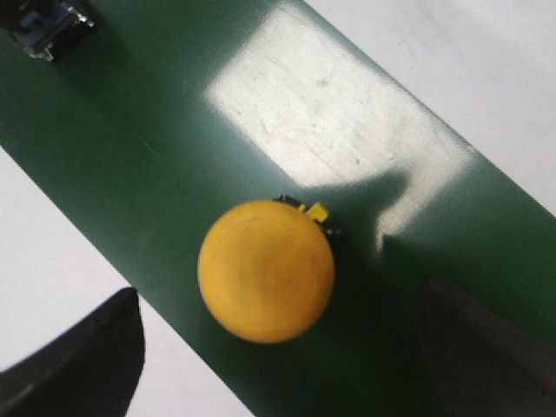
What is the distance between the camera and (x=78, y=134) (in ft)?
0.63

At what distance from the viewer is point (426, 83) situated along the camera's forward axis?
0.24m

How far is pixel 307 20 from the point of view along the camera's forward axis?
0.18m

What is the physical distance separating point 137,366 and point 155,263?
80 mm

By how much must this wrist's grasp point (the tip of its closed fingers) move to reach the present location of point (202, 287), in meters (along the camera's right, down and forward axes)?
(-0.023, -0.007, 0.002)

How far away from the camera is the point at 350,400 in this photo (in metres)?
0.17

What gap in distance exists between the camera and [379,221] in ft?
0.57

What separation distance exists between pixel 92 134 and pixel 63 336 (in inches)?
4.85

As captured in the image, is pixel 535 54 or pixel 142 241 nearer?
pixel 142 241

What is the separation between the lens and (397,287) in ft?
0.57

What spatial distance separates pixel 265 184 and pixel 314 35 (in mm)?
65

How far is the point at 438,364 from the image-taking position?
107 millimetres

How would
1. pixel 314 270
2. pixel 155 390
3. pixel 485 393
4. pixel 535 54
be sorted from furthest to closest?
1. pixel 155 390
2. pixel 535 54
3. pixel 314 270
4. pixel 485 393

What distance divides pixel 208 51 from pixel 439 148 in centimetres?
10.4

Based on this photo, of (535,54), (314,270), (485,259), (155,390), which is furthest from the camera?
(155,390)

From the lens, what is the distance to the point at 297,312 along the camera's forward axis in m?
0.11

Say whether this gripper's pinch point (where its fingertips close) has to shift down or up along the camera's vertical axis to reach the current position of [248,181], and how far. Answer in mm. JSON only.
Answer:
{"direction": "up", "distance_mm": 40}

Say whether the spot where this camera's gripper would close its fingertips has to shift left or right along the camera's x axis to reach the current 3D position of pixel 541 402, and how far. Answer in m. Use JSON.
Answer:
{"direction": "right", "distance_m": 0.040}

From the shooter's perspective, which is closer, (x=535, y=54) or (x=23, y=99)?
(x=23, y=99)

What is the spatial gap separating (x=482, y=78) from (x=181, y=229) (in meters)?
0.18

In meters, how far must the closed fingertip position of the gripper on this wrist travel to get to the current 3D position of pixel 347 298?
0.07

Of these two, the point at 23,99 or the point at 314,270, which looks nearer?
the point at 314,270

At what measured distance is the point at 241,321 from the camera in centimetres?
11.3

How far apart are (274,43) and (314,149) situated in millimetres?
48

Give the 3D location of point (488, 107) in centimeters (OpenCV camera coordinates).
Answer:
(11.4, -5.1, 23.6)

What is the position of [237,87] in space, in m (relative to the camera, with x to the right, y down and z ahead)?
(-0.019, -0.048, 0.182)

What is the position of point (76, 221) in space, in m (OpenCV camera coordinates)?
(-0.091, 0.010, 0.192)
